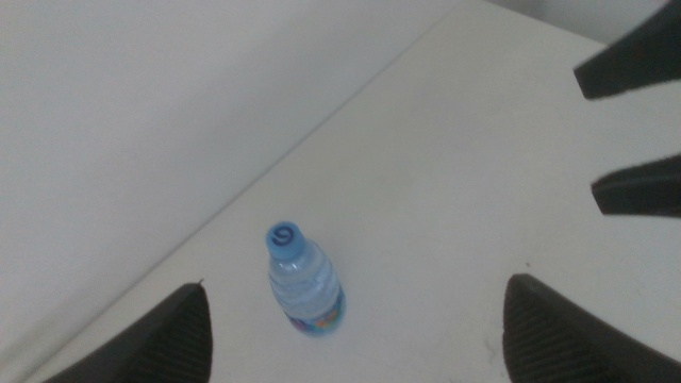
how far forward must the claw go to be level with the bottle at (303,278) 28.3 centimetres.
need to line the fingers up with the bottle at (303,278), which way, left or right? Left for the bottle at (303,278).
